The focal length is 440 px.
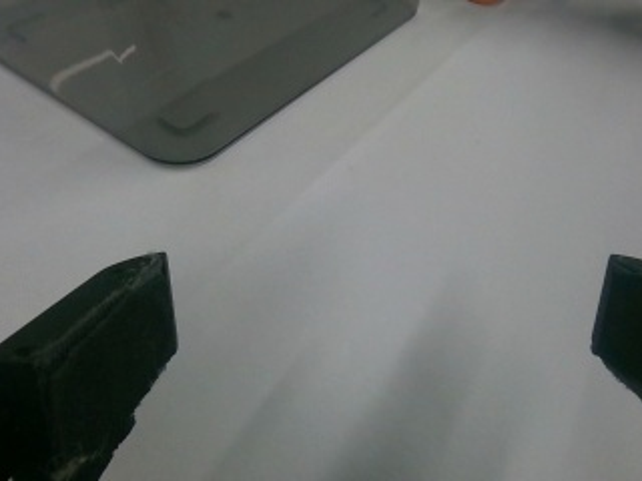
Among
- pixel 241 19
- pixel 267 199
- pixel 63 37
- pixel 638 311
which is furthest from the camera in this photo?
pixel 241 19

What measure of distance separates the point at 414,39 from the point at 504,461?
247 mm

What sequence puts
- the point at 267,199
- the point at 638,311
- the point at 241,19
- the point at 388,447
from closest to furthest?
the point at 638,311 → the point at 388,447 → the point at 267,199 → the point at 241,19

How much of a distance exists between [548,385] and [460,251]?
0.06 m

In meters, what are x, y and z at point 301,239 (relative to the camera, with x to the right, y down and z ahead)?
(-0.007, 0.000, 0.170)

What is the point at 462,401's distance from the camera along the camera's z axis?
0.450ft

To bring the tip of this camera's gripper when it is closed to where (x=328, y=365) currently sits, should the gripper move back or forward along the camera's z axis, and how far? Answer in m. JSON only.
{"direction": "forward", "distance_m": 0.029}

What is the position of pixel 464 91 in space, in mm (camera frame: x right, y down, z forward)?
(83, -86, 246)

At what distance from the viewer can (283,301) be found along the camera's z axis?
0.502ft

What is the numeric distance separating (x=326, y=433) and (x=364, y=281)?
5.5 centimetres

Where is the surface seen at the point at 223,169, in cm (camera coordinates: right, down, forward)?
(-4.1, -3.0, 18.8)

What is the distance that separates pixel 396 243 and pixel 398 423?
0.07 meters

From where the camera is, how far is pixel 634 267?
7.5 centimetres

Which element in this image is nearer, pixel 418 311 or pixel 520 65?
pixel 418 311

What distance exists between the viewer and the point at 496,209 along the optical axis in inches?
7.51

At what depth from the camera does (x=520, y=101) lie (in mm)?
246

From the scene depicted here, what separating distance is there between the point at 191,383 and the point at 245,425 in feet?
0.07

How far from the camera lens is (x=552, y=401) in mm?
140

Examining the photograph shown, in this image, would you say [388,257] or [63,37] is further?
[63,37]

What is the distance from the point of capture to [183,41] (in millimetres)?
243

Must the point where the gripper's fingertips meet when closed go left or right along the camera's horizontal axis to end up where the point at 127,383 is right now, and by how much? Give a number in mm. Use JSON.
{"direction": "left", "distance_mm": 47}

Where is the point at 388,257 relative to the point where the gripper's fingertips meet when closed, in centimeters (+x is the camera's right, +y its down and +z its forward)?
(1.0, 0.0, 5.7)

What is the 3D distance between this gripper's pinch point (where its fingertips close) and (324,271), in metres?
0.05

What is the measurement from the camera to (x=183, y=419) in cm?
12.7

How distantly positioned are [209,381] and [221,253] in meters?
0.05

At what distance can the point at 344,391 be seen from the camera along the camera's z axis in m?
0.14

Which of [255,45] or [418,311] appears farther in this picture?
[255,45]
